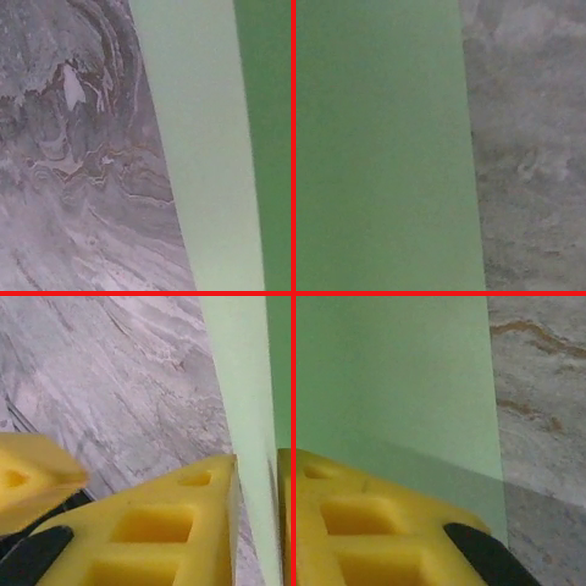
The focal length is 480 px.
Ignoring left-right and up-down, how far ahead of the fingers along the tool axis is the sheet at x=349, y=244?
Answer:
Still 2.5cm.
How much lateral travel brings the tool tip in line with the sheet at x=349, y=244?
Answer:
Just about 1.9cm right.
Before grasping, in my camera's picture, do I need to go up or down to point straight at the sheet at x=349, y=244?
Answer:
Up from the camera's view.
